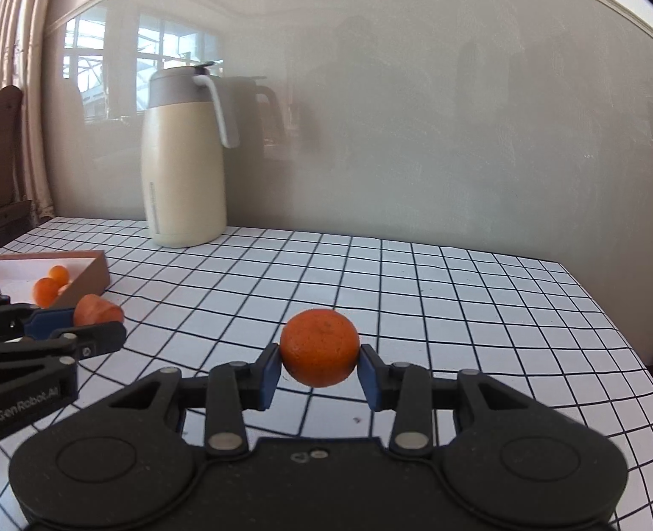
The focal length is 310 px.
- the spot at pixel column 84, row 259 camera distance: 33.2 cm
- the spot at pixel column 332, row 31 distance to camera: 40.6 cm
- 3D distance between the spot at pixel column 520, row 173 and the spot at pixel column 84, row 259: 67.3 cm
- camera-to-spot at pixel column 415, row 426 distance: 6.2 cm
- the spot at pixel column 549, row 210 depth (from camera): 45.9 cm
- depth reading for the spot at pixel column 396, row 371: 10.1 cm
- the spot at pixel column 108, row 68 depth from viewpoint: 46.9 cm
